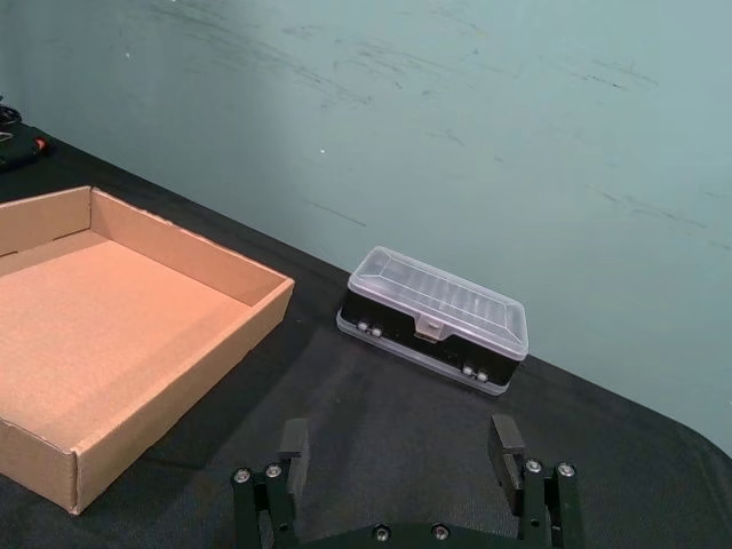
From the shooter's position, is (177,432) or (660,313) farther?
(660,313)

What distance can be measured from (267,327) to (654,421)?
37.0cm

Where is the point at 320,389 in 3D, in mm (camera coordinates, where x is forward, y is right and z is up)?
(316, -31, -80)

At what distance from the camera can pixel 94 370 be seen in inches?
10.56

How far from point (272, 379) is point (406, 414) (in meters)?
0.098

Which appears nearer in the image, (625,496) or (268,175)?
(625,496)

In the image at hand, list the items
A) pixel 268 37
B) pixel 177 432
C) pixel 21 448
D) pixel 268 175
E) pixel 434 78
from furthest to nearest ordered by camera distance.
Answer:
pixel 268 175
pixel 268 37
pixel 434 78
pixel 177 432
pixel 21 448

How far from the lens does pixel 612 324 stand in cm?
66.8

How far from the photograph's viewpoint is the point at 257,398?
290 millimetres

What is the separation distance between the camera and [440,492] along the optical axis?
0.272 meters

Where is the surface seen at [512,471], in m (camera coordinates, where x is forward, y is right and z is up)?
(0.137, 0.045, -0.060)

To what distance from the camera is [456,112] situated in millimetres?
637

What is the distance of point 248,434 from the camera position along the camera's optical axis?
0.264 metres

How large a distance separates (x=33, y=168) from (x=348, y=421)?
0.422m

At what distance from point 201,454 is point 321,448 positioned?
6.9cm

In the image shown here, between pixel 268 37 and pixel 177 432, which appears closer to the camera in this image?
pixel 177 432

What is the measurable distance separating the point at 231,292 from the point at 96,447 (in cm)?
19.8

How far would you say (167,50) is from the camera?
757 mm

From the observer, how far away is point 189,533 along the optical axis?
0.678 ft

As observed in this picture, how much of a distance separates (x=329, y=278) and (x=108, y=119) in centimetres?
67.0

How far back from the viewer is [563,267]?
2.171 ft

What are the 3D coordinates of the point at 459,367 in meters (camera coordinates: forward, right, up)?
(0.370, 0.077, -0.076)

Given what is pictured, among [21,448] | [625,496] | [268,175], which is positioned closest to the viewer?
[21,448]
